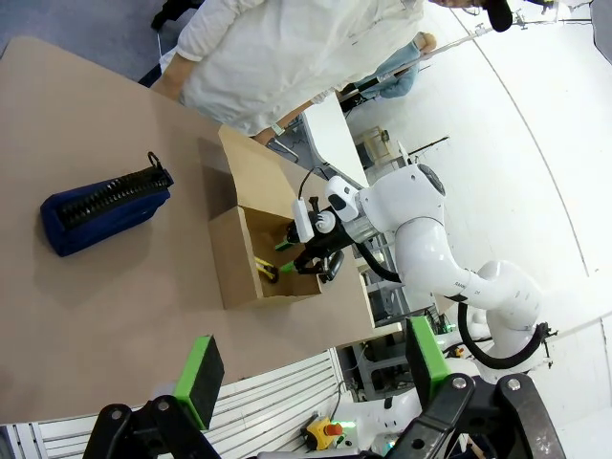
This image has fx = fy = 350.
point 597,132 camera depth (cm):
309.8
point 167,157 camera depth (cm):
63.6
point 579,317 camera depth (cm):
304.6
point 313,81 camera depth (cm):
80.5
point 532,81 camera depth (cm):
357.5
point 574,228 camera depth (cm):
324.8
